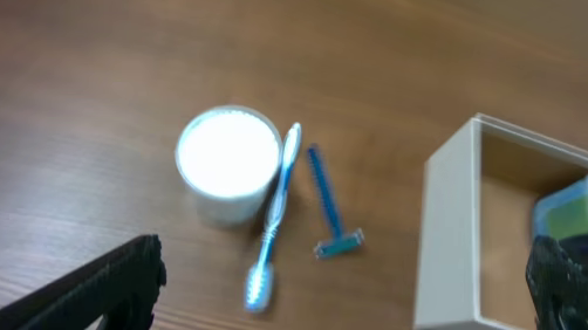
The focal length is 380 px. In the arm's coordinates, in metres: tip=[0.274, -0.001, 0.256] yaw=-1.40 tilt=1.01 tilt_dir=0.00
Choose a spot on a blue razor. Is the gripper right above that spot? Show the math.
Blue razor: pixel (344, 241)
Going straight down, the gripper lands at: (262, 316)
Offset right in the picture ≈ 0.072 m
Offset up in the picture ≈ 0.068 m
Picture right, in the arm's axes = (cos(yaw), sin(yaw)) = (cos(-1.40), sin(-1.40)) = (0.170, -0.985)
Picture up, in the arm's axes = (-sin(yaw), cos(yaw)) = (0.985, 0.170)
Move = offset right × picture right + offset up × picture up = 0.072 × (0.170, -0.985) + 0.068 × (0.985, 0.170) = (0.079, -0.059) m
Goal = tip + move = (0.274, -0.001) + (0.079, -0.059) = (0.353, -0.060) m
Length of the move = √(0.079² + (-0.059)²) = 0.099 m
Lined up (within 0.02 m)? 0.099 ≥ 0.02, so no
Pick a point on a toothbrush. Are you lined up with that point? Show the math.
Toothbrush: pixel (259, 284)
Going straight down, the gripper lands at: (262, 316)
Offset right in the picture ≈ -0.007 m
Offset up in the picture ≈ 0.023 m
Picture right, in the arm's axes = (cos(yaw), sin(yaw)) = (cos(-1.40), sin(-1.40)) = (0.170, -0.985)
Picture up, in the arm's axes = (-sin(yaw), cos(yaw)) = (0.985, 0.170)
Move = offset right × picture right + offset up × picture up = -0.007 × (0.170, -0.985) + 0.023 × (0.985, 0.170) = (0.021, 0.011) m
Goal = tip + move = (0.274, -0.001) + (0.021, 0.011) = (0.295, 0.010) m
Length of the move = √(0.021² + 0.011²) = 0.024 m
Lined up (within 0.02 m)? 0.024 ≥ 0.02, so no
